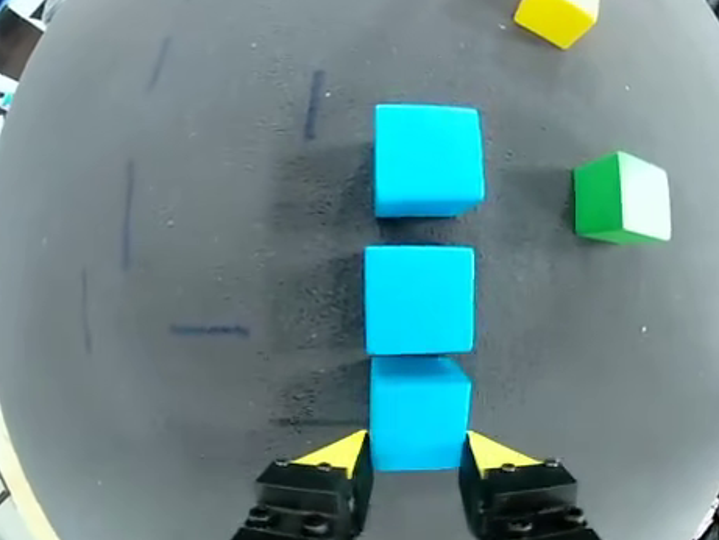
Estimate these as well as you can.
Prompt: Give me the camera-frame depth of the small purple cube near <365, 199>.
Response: I can't see the small purple cube here.

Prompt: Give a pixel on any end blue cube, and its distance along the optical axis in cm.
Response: <417, 415>, 8.8 centimeters

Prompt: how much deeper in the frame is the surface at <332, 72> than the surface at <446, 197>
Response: 2.9 centimeters

